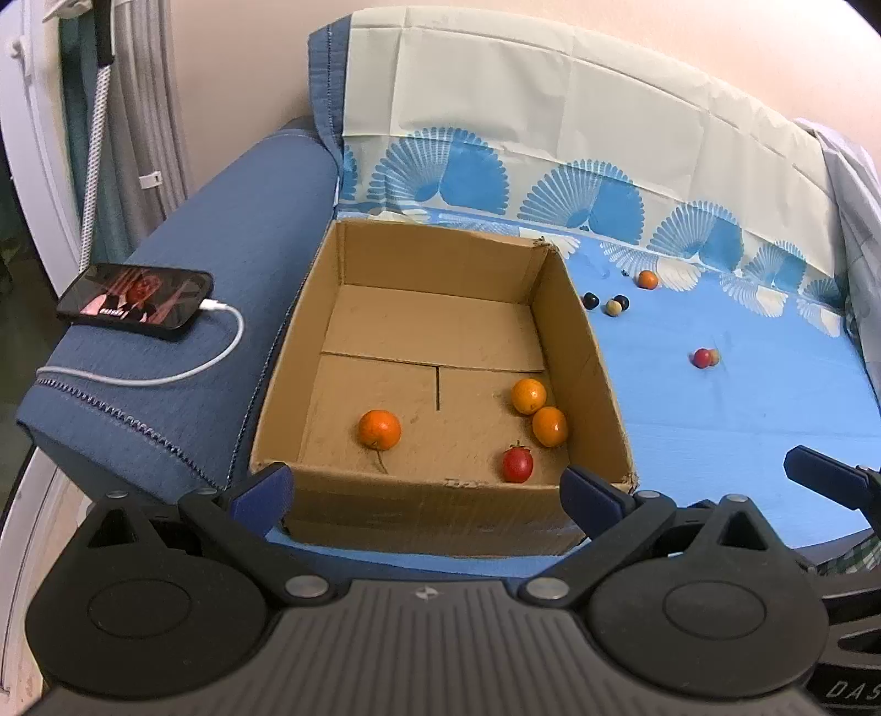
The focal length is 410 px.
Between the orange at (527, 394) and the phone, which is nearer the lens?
phone
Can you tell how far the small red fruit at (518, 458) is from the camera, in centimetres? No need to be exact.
36
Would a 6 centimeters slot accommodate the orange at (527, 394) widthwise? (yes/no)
Yes
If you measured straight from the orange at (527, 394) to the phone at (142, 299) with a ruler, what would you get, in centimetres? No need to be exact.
38
